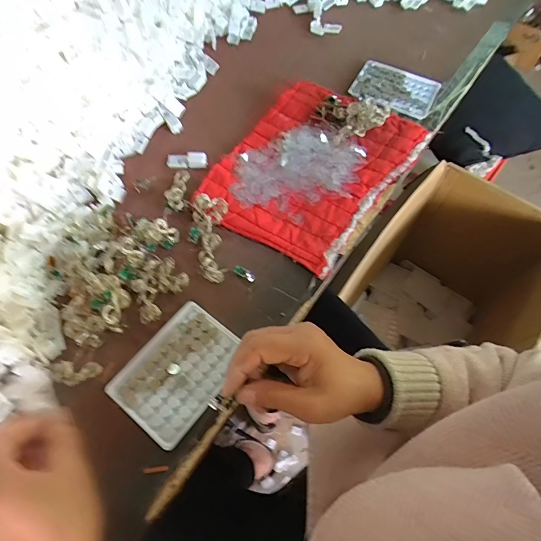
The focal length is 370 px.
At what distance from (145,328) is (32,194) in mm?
226

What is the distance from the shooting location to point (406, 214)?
3.334 feet

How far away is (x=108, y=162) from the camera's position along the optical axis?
505 millimetres

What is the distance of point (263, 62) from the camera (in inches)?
26.69

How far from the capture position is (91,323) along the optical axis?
16.64 inches

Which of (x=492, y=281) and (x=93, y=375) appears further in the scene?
(x=492, y=281)

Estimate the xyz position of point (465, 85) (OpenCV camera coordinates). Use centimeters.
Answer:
(33.9, -32.2, 64.6)

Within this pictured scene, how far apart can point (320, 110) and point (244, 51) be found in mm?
220

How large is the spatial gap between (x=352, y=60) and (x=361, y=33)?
108 millimetres

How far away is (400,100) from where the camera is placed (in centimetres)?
60.0

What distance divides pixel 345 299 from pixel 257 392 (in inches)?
39.01

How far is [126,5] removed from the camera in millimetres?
595

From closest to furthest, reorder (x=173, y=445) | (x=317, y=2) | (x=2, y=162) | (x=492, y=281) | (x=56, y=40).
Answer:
(x=173, y=445), (x=2, y=162), (x=56, y=40), (x=317, y=2), (x=492, y=281)

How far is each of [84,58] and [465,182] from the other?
780mm

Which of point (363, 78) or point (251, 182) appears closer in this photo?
point (251, 182)

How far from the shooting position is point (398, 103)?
599mm

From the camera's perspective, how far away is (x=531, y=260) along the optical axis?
0.891m

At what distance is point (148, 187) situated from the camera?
52.4cm

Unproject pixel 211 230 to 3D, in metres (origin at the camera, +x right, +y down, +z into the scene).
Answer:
(-0.076, -0.051, 0.486)

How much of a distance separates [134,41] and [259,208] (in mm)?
347

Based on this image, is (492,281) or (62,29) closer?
(62,29)

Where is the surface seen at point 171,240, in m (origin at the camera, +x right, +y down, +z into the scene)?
(-0.129, -0.039, 0.489)

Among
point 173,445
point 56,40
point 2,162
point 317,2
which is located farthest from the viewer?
point 317,2
